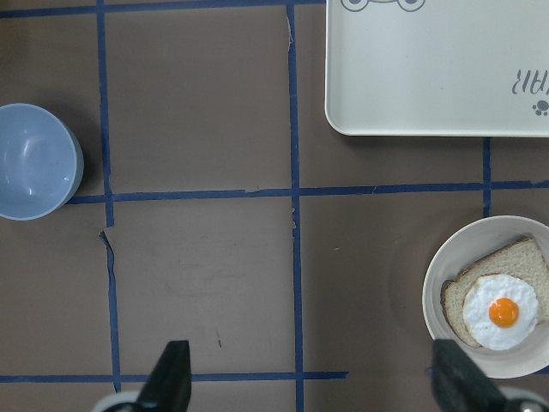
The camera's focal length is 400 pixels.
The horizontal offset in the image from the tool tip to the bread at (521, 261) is 0.285 m right.
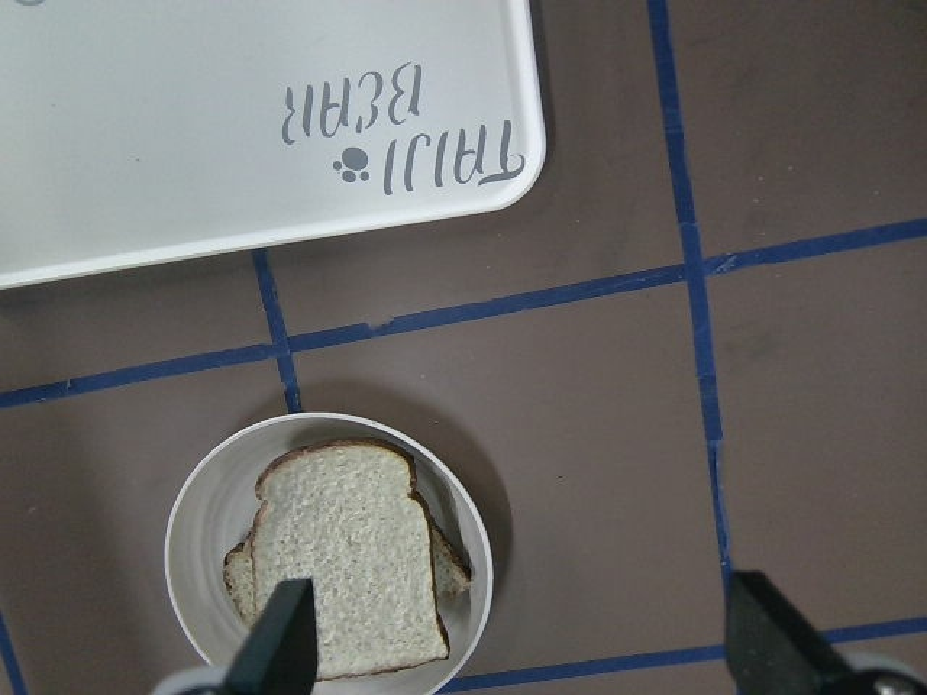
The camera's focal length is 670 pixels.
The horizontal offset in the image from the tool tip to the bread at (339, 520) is 0.085 m left.
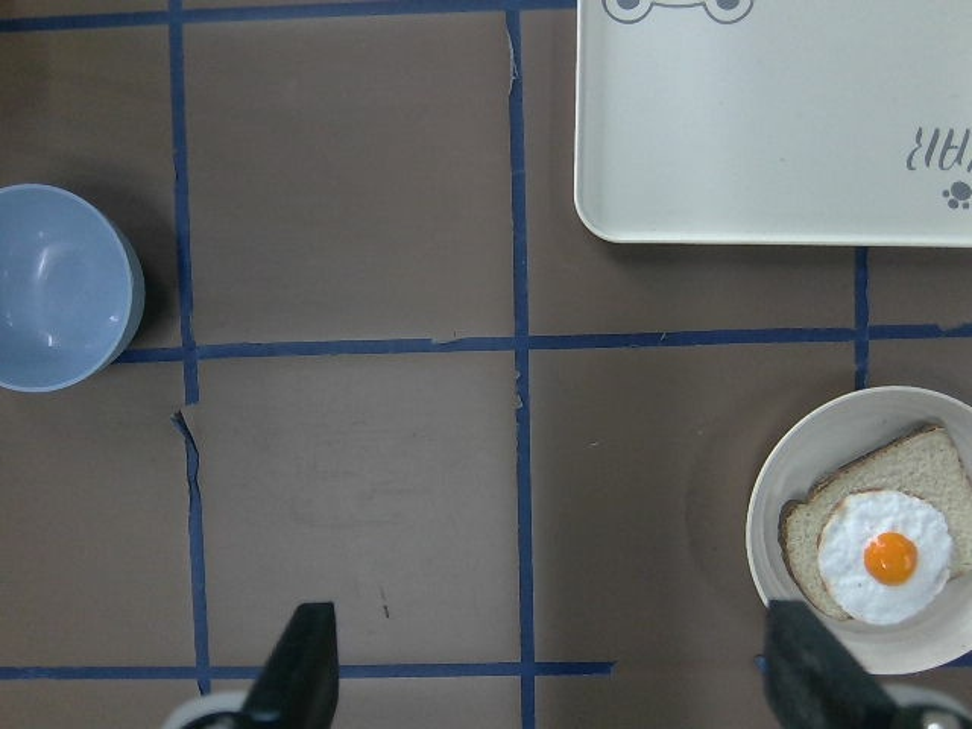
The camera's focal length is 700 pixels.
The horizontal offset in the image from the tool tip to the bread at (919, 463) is 0.282 m right.
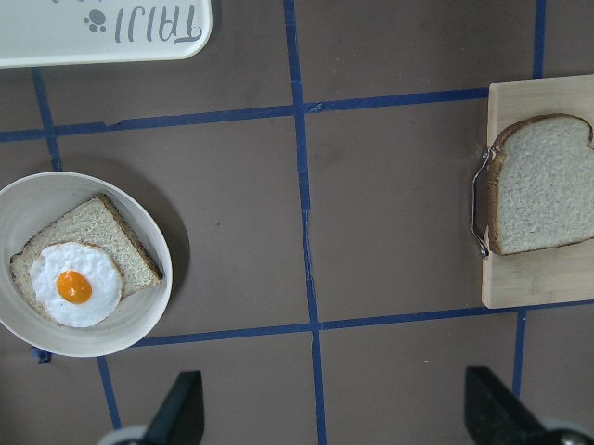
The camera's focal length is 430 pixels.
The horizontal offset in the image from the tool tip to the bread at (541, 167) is 0.225 m right.
